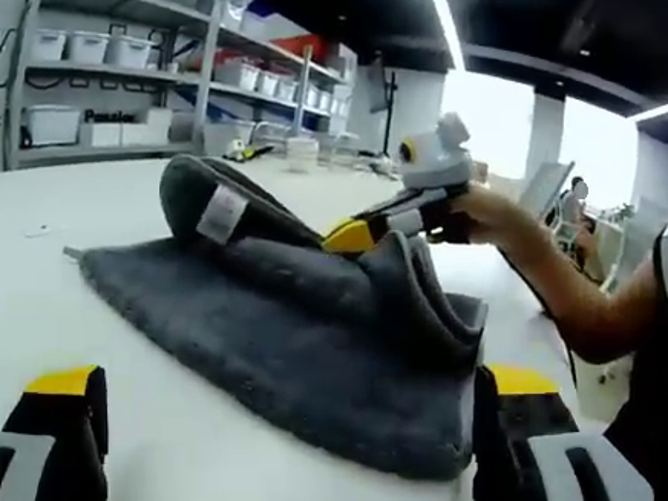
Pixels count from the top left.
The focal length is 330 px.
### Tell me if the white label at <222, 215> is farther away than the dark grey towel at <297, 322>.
Yep.

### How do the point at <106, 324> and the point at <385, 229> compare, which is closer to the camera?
The point at <106, 324>.

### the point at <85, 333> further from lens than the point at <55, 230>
Nope.

